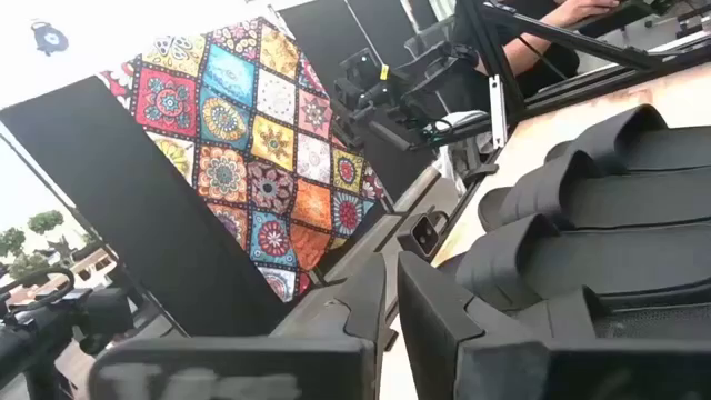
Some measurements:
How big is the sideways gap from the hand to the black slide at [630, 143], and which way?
27.8 cm right, approximately.
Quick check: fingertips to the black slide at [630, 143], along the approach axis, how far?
28.2 cm forward.
